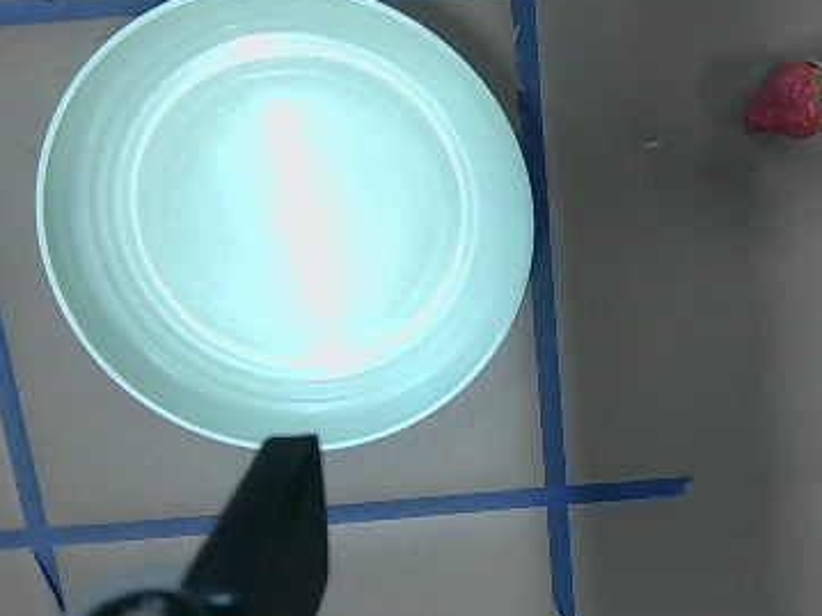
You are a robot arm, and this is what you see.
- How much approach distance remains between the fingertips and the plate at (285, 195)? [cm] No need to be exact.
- Approximately 29 cm.
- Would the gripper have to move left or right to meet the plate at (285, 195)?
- Left.
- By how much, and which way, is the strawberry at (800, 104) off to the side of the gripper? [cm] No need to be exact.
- Right 7 cm.
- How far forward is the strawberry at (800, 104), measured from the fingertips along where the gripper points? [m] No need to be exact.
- Approximately 0.28 m.
